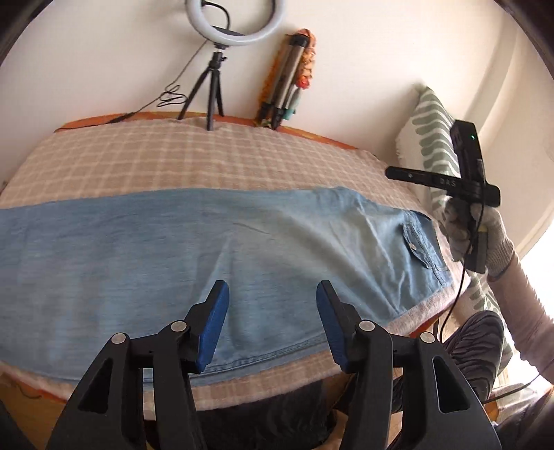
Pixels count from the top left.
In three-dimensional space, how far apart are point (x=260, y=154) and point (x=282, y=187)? approx. 113 mm
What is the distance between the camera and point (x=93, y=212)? approx. 218 mm
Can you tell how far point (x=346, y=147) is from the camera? approx. 718 mm
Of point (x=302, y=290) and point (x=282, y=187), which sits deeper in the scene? point (x=282, y=187)
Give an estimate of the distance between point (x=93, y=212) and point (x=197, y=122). approx. 346 mm
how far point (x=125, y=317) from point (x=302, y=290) approx. 194 mm
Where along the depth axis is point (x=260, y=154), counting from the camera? approx. 455 mm
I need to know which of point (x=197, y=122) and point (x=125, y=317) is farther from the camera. point (x=197, y=122)
